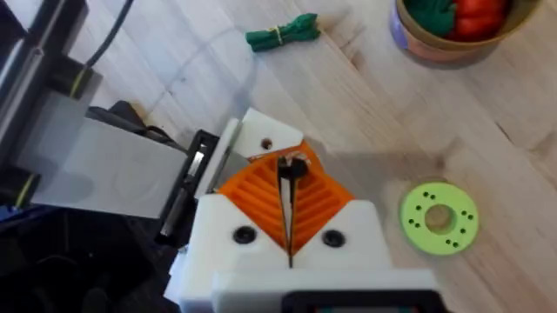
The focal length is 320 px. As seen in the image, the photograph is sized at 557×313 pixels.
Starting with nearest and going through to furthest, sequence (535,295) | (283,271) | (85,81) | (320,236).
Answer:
(283,271), (320,236), (85,81), (535,295)

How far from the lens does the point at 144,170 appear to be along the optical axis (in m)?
0.229

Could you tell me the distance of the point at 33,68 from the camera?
0.150m

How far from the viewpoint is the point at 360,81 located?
42.4 centimetres

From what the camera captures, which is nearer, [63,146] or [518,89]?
[63,146]

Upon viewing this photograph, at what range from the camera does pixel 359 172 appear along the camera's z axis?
42.3cm

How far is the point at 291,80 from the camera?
438mm

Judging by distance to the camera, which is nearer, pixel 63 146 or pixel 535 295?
pixel 63 146

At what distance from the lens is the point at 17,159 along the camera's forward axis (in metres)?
0.165

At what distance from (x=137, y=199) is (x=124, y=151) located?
0.126 feet

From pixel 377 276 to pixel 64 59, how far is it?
17.6 centimetres

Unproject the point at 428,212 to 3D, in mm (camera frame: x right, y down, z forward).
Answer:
(186, 77, 405)

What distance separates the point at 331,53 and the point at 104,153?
319 millimetres

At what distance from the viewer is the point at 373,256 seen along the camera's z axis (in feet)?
0.429

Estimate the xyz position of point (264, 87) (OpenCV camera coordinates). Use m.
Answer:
(-0.025, -0.090, 0.444)

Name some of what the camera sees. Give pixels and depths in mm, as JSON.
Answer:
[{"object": "slim dark screw", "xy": [293, 168], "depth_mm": 180}, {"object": "white holder", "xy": [262, 140], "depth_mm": 264}]

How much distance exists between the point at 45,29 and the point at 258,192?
0.419 feet

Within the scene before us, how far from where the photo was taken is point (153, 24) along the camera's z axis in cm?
47.1
